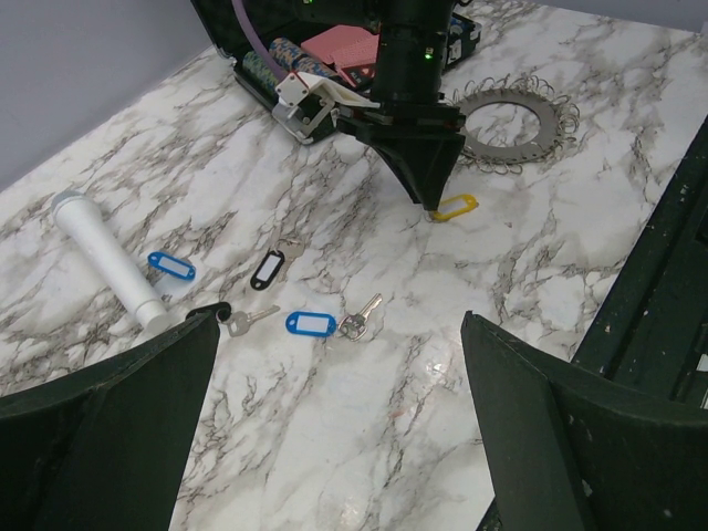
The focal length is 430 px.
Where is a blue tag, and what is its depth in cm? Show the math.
Position in the image: (309, 322)
Endpoints: (285, 321), (336, 326)
Span in the image = sqrt((336 - 285)^2 + (326 - 321)^2) = 51 px
Physical span ≈ 5.0 cm
Distance = focal length * physical span / span in the image = 430 * 5.0 / 51 = 42.2 cm
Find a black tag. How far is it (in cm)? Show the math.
Position in the image: (269, 269)
Endpoints: (255, 289), (279, 251)
Span in the image = sqrt((279 - 255)^2 + (289 - 251)^2) = 45 px
Physical span ≈ 4.6 cm
Distance = focal length * physical span / span in the image = 430 * 4.6 / 45 = 44.0 cm
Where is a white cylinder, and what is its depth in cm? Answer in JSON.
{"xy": [106, 258], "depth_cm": 44.7}
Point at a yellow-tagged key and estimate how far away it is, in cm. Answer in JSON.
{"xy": [455, 208], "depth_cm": 45.7}
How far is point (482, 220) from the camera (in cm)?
44.3
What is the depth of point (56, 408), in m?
0.07
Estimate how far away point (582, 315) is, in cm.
37.1
